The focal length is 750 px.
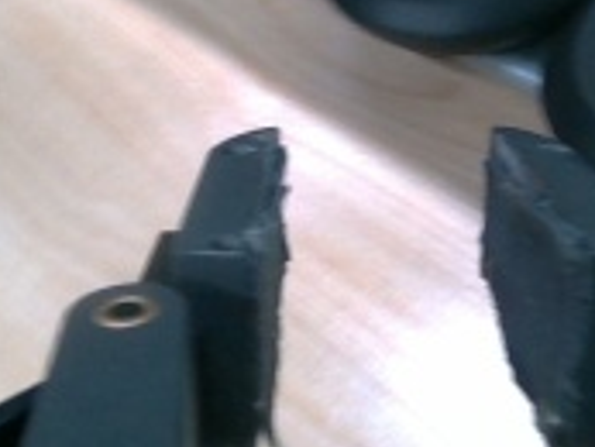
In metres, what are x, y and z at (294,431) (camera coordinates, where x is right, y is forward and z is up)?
(-0.001, 0.189, -0.050)

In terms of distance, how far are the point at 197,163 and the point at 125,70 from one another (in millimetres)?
56

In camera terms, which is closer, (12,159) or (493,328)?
(493,328)

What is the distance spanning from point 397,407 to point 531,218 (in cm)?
11.0

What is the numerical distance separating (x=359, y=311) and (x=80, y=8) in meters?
0.176

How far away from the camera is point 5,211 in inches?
9.83

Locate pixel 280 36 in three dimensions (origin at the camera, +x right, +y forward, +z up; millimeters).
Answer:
(-6, 256, 66)

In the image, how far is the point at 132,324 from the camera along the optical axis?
71 millimetres

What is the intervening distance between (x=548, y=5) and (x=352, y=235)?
82 mm

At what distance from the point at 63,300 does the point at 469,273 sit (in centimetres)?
11.8

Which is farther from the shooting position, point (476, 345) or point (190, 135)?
point (190, 135)

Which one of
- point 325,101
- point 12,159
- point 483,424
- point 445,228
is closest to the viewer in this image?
point 483,424

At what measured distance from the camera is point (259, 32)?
260 millimetres

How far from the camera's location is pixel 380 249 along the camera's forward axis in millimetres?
207

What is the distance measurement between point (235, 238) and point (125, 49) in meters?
0.216

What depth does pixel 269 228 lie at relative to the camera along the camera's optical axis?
0.081 meters

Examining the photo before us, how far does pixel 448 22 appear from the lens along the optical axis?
0.197 meters

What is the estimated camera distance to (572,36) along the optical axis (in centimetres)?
18.0

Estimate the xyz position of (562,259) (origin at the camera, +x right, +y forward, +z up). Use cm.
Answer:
(2.7, 7.6, -0.4)

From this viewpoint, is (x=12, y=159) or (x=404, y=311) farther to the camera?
(x=12, y=159)

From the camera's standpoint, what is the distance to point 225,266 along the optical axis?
75 mm

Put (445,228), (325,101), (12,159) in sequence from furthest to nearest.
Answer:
(12,159) → (325,101) → (445,228)

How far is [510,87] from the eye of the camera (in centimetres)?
22.1
